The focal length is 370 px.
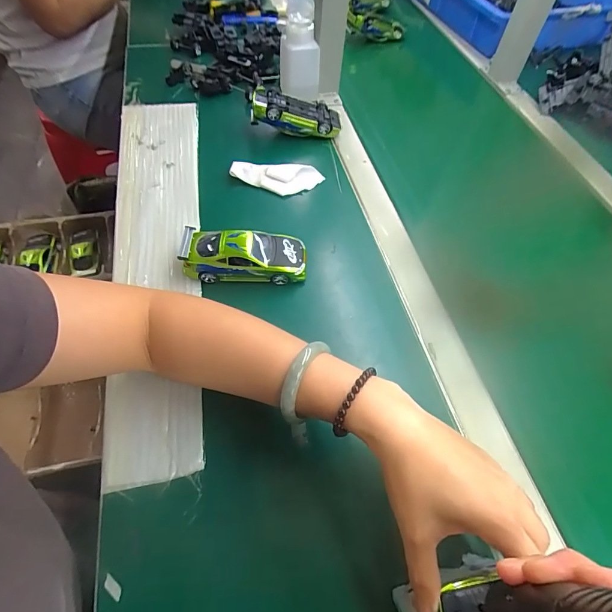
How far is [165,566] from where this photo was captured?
0.891 feet

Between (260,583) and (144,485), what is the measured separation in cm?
11.5

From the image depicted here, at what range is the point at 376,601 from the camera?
26.2 centimetres

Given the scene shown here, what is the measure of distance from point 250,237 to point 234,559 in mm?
284

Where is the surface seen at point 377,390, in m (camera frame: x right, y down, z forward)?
(0.050, 0.058, 0.257)

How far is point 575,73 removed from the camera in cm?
58.0

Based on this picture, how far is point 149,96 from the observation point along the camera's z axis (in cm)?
60.7

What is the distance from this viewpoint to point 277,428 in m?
0.323

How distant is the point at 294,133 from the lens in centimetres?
53.7

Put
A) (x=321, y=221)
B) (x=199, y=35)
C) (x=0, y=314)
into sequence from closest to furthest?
(x=0, y=314), (x=321, y=221), (x=199, y=35)

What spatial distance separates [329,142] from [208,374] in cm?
40.6

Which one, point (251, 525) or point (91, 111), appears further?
point (91, 111)

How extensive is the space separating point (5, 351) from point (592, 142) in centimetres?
80.4

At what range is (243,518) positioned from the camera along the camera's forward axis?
0.962ft

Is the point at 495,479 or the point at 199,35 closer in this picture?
the point at 495,479

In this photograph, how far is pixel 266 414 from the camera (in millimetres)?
325

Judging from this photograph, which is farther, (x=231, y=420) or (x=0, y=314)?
(x=231, y=420)

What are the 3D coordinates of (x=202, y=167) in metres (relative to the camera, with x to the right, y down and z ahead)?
(-0.141, -0.190, 0.512)

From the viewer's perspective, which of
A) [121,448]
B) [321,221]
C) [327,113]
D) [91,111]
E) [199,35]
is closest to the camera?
[121,448]

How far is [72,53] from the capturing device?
83.7cm

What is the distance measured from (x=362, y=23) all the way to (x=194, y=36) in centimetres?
31.9

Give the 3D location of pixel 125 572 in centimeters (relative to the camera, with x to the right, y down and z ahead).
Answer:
(-12.7, 18.8, 26.9)

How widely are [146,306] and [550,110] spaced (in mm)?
705
